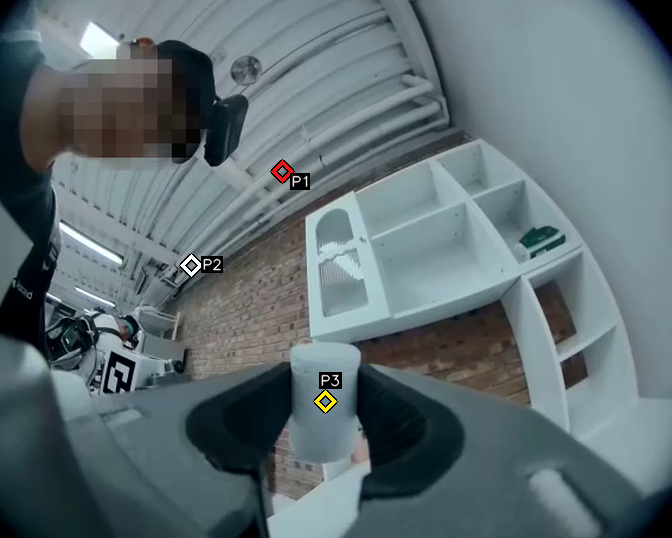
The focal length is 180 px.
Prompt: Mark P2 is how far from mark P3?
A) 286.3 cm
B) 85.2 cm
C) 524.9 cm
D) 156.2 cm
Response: A) 286.3 cm

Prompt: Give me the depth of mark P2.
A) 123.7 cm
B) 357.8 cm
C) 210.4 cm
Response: C) 210.4 cm

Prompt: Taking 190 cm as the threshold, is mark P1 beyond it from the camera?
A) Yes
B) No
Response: B) No

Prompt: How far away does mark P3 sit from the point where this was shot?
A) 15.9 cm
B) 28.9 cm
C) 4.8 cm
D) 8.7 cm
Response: D) 8.7 cm

